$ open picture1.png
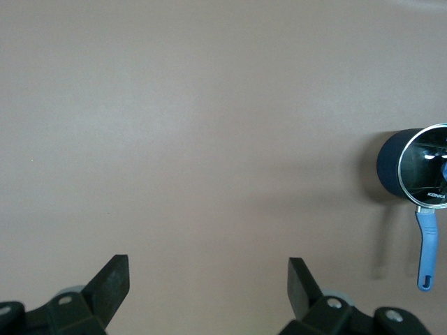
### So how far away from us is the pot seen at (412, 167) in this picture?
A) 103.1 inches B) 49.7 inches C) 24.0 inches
C

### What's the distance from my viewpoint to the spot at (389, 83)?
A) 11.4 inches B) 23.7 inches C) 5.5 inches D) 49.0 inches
B

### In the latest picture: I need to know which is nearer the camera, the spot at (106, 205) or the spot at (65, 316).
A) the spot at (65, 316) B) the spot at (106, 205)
A

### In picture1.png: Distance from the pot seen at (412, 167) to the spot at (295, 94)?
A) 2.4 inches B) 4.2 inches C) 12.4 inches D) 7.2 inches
C

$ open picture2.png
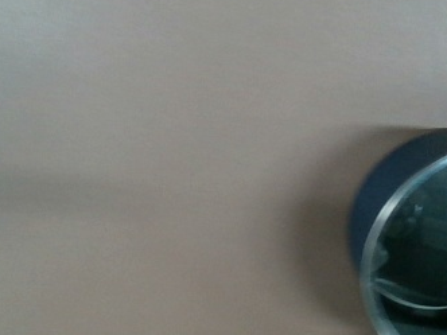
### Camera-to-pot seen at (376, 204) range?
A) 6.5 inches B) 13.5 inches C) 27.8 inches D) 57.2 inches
B

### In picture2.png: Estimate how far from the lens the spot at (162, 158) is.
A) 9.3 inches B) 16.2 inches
B

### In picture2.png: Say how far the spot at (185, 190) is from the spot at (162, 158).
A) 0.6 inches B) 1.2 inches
B

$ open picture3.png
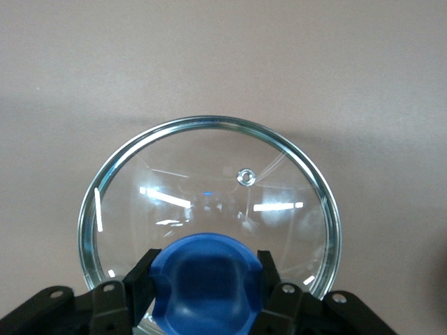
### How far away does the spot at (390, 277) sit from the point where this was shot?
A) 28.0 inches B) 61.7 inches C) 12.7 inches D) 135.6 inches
C

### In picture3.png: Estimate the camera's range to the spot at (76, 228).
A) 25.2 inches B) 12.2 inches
B

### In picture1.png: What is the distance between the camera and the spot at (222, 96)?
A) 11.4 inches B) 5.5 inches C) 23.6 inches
C

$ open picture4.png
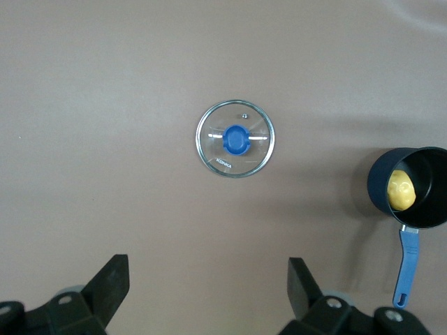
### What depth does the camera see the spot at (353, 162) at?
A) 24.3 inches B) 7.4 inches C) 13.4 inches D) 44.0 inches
A

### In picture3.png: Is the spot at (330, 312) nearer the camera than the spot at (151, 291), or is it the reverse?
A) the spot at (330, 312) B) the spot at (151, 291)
A

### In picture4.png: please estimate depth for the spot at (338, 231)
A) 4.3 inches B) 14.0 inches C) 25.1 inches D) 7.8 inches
C

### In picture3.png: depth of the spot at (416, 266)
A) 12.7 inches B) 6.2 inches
A

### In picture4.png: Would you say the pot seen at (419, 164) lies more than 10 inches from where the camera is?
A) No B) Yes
B

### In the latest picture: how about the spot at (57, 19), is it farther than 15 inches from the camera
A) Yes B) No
A

